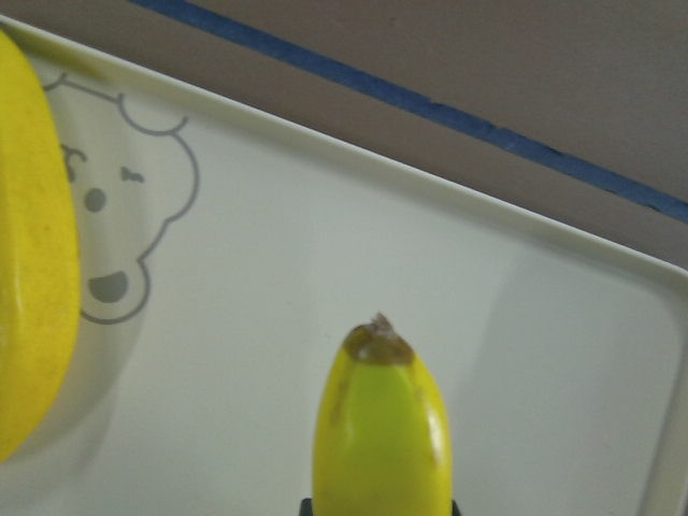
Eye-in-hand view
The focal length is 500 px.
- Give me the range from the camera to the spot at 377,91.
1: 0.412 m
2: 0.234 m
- 2
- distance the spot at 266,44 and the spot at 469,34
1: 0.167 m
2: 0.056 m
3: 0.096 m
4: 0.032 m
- 3
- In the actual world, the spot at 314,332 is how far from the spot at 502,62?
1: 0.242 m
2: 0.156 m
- 2
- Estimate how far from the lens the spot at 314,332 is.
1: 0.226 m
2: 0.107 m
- 1
